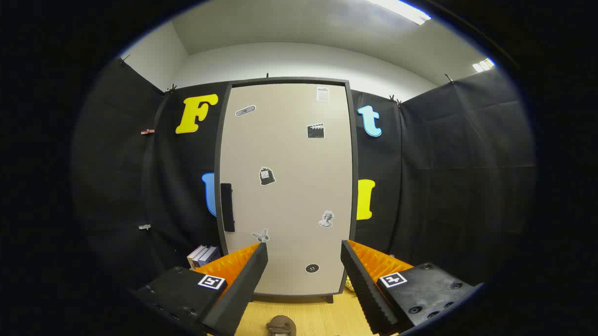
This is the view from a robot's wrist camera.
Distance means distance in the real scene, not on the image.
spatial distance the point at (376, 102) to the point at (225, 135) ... 106.0 cm
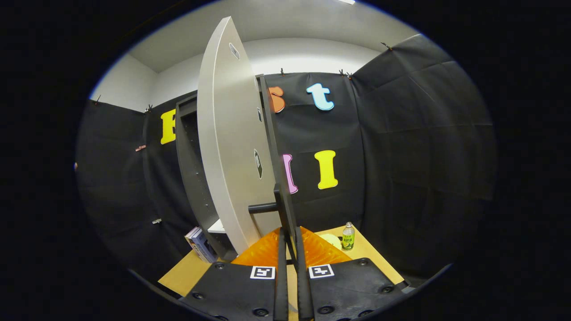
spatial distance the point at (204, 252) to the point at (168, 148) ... 80.9 cm
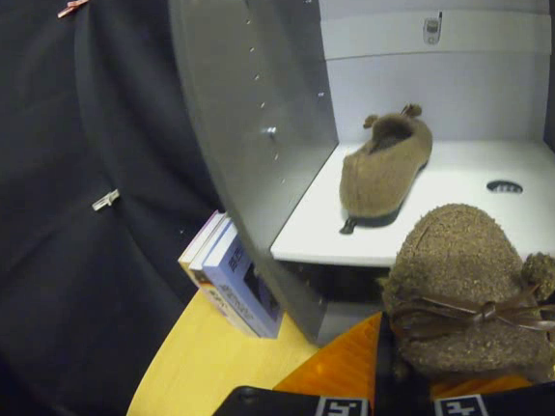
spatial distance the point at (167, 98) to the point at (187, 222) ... 41.5 cm
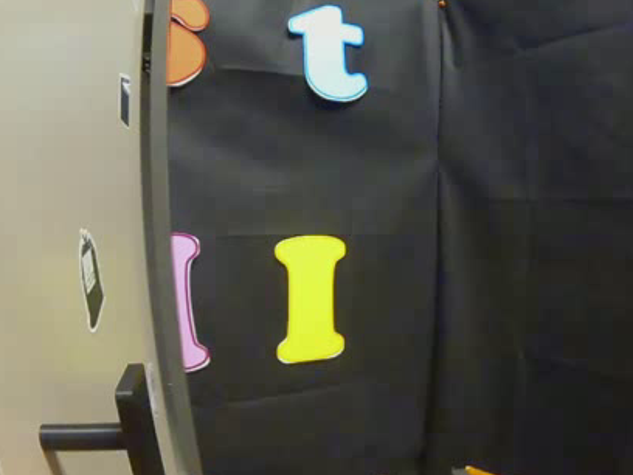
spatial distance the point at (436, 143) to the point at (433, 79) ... 17.3 cm
